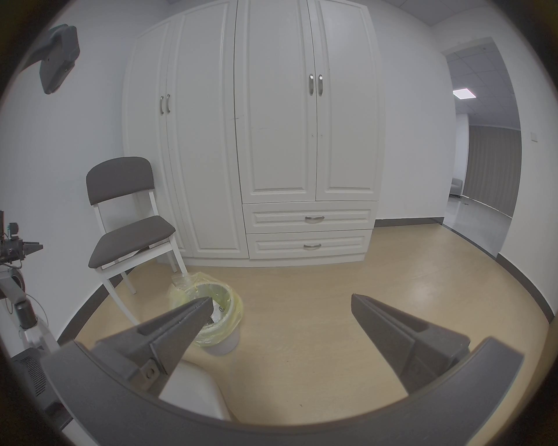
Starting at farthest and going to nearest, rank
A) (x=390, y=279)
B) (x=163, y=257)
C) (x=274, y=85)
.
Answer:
(x=163, y=257), (x=390, y=279), (x=274, y=85)

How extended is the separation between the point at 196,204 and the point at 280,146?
0.57m

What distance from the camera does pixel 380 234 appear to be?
52.54 inches

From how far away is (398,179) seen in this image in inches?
48.60

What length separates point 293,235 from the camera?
2.896ft

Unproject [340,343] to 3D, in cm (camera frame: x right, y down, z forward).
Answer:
(25.7, 50.0, 49.4)

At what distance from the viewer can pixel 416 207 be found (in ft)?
4.44

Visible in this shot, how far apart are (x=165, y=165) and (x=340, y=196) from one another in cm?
100.7

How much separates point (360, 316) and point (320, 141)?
2.529 feet

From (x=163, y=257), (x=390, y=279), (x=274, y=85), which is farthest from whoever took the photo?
(x=163, y=257)

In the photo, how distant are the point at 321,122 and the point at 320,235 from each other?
0.61m

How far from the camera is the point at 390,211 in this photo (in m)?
1.38

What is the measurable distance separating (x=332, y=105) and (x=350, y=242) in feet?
2.58

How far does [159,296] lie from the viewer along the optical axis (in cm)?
70.1

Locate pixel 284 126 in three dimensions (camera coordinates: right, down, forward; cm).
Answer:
(2.6, -46.4, 64.7)

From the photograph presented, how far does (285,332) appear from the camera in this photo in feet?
1.87

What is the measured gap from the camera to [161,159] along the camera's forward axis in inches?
27.02

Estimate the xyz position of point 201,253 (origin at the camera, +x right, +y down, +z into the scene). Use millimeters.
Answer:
(-524, 206, 939)

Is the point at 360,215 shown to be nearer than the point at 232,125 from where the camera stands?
No

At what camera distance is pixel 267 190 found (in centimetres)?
77.5

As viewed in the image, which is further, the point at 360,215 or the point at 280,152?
the point at 360,215

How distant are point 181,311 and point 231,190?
0.77m

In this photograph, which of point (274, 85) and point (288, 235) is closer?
point (274, 85)
